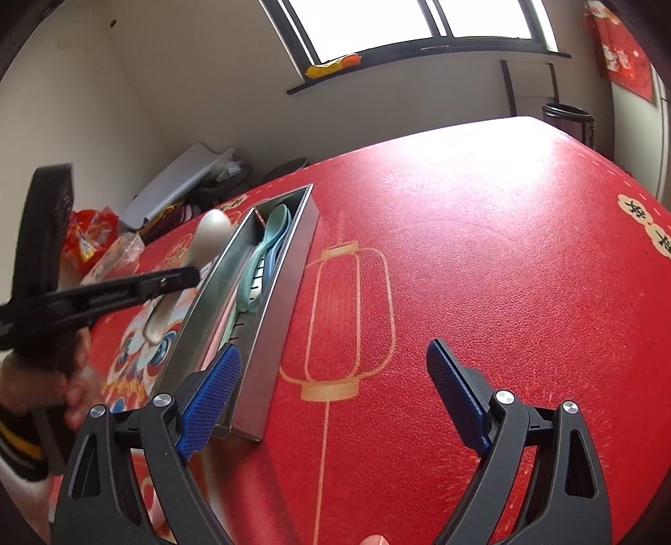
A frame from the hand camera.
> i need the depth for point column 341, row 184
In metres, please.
Its depth is about 0.374 metres.
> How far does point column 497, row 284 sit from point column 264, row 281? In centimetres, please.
Close to 19.8 centimetres.
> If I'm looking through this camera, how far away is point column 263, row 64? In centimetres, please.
Roughly 85.1 centimetres.
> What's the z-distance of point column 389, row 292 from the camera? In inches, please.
Around 7.6 inches.
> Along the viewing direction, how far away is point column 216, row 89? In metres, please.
Estimated at 0.923 metres.
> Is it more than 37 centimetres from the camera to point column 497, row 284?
no
